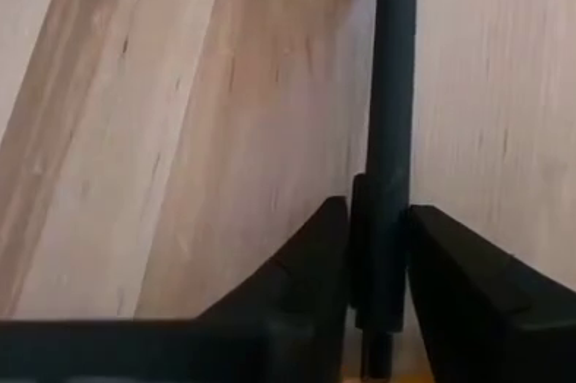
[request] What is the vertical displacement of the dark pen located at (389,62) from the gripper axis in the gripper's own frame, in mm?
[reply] 38 millimeters up
